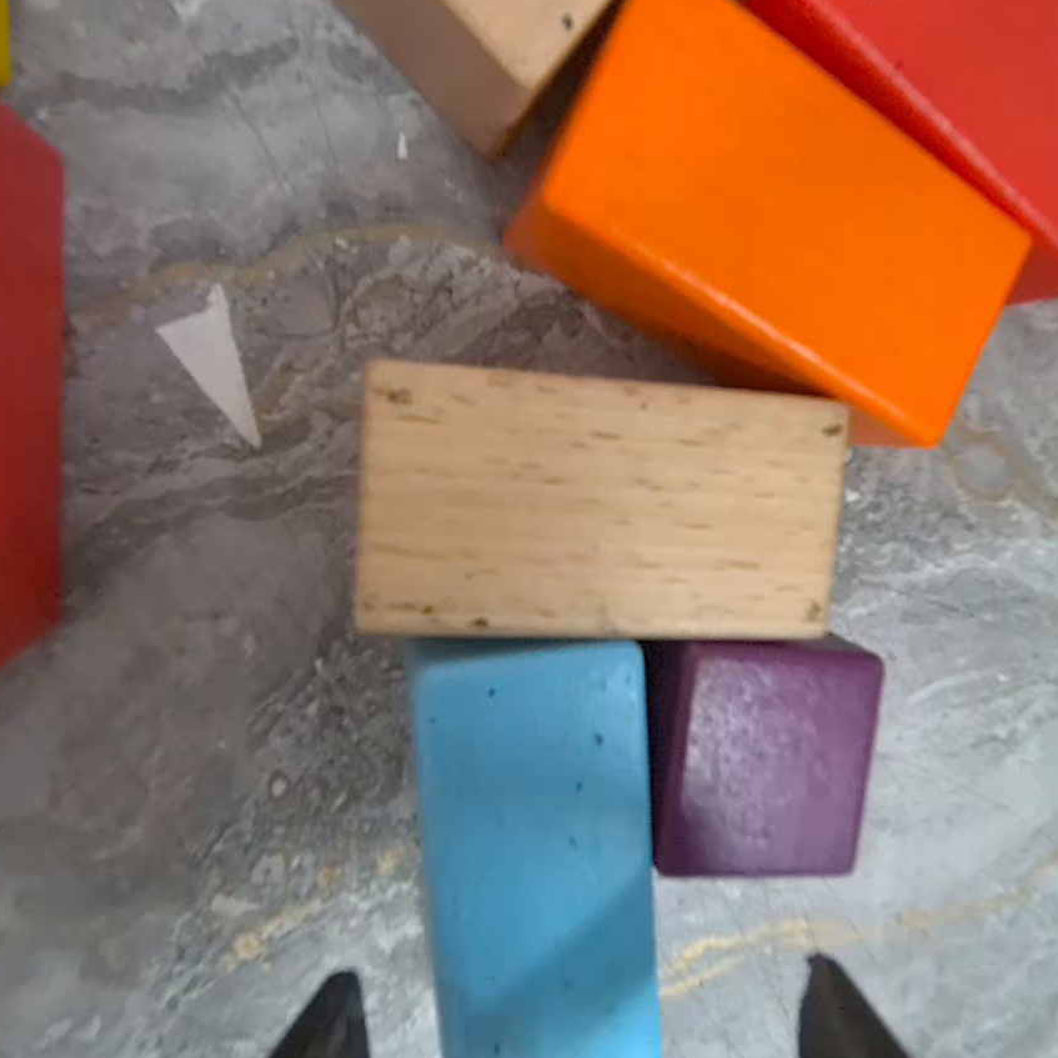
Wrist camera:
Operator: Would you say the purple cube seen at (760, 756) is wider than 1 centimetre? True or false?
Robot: True.
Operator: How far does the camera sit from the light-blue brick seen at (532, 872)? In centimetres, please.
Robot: 10.1
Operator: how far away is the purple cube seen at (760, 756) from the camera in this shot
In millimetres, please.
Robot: 107
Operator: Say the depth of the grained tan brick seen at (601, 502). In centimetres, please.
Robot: 9.7
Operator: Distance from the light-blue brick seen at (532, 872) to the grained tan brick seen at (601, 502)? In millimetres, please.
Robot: 43
